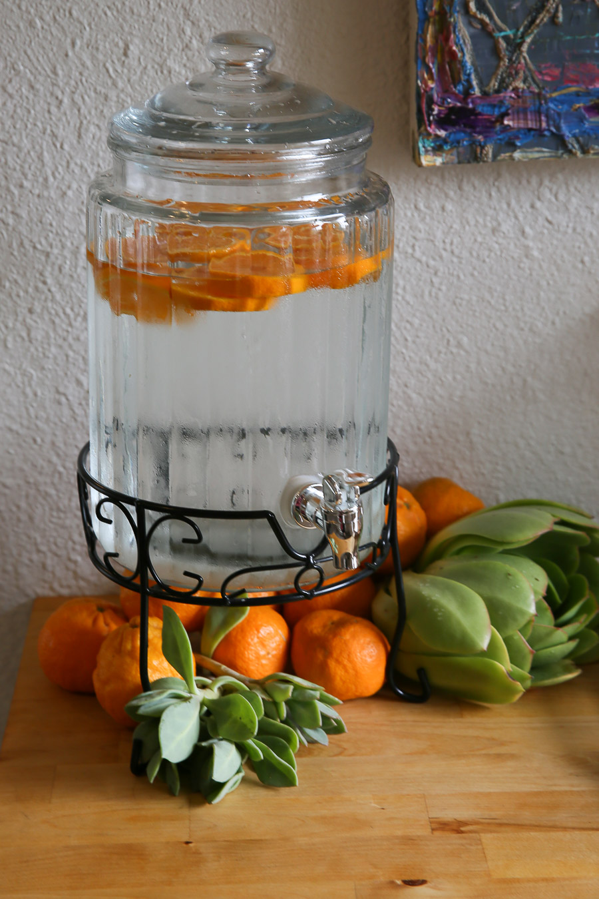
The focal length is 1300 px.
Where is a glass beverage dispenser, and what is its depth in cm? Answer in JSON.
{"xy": [239, 325], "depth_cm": 81.2}
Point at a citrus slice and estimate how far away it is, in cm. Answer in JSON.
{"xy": [203, 243], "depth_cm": 80.5}
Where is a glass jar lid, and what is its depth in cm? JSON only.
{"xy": [239, 112], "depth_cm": 81.6}
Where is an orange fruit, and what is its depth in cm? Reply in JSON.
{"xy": [126, 667], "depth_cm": 94.2}
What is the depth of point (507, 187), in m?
1.051
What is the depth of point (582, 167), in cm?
104.8
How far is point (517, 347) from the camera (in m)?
1.110
